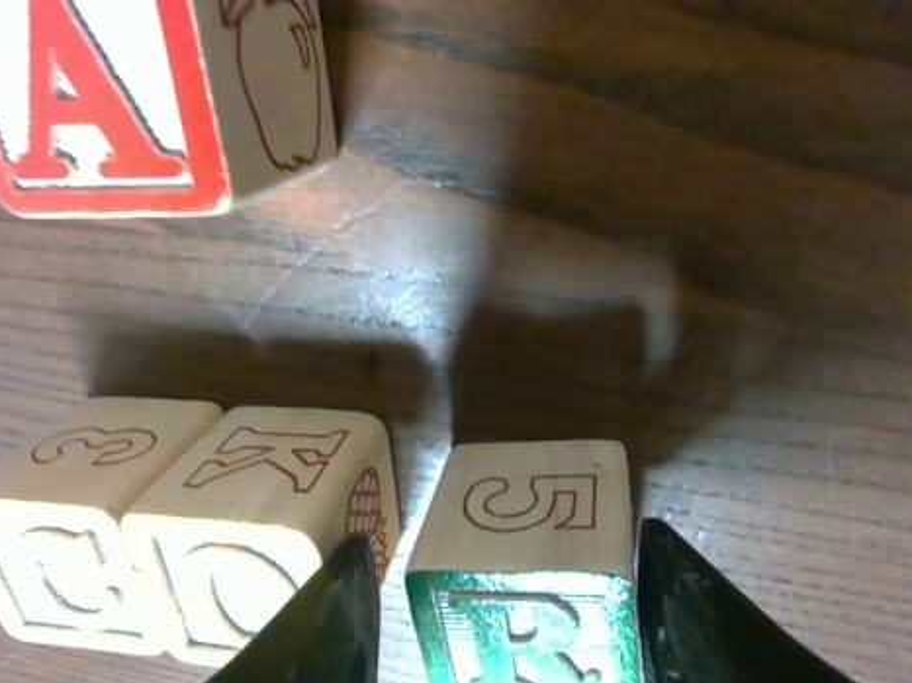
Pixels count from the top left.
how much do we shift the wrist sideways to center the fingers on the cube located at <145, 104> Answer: Approximately 3.4 cm left.
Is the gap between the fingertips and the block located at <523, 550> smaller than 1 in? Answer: yep
